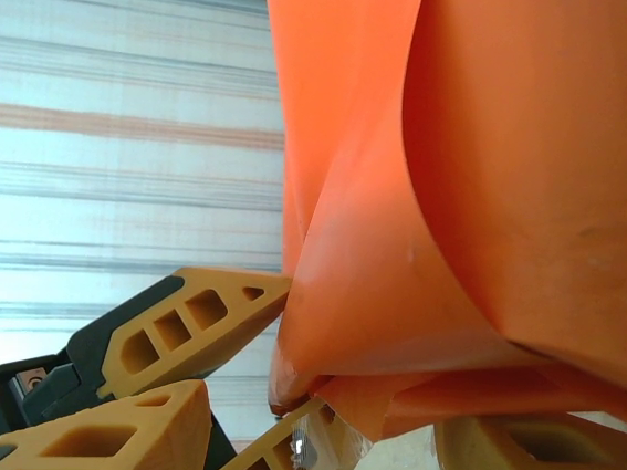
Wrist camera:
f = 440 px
Between pixel (599,83) and pixel (540,439), which is nearer the lens?
pixel (599,83)
which is deeper pixel (181,22) or pixel (242,299)
pixel (181,22)
Given pixel (211,160) and pixel (98,378), return the one farther from the camera.
pixel (211,160)
What's the camera depth reading for pixel (456,192)? Report lengths in cm.
4 centimeters
